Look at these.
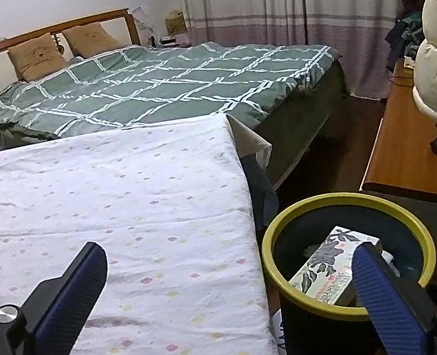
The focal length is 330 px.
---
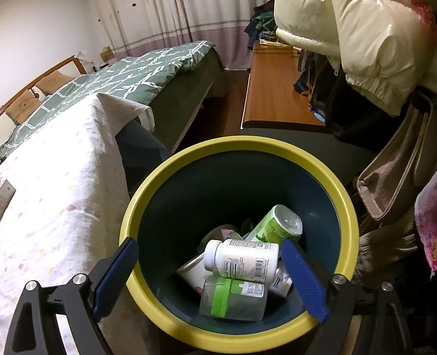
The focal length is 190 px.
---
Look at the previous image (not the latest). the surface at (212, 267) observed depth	334 mm
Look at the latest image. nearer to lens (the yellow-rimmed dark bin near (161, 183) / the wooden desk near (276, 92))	the yellow-rimmed dark bin
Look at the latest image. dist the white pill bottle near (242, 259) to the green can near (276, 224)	61 mm
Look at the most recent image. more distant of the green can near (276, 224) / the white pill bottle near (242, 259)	the green can
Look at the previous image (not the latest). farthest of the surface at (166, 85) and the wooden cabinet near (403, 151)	the surface at (166, 85)
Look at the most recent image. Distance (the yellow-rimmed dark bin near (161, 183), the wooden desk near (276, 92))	558 mm
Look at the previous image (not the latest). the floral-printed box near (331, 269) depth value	381 mm
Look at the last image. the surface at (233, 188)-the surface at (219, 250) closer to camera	the surface at (219, 250)
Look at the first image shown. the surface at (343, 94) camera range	2212 mm
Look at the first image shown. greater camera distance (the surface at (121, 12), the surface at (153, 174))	the surface at (121, 12)
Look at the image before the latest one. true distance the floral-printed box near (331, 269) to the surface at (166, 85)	1516 mm
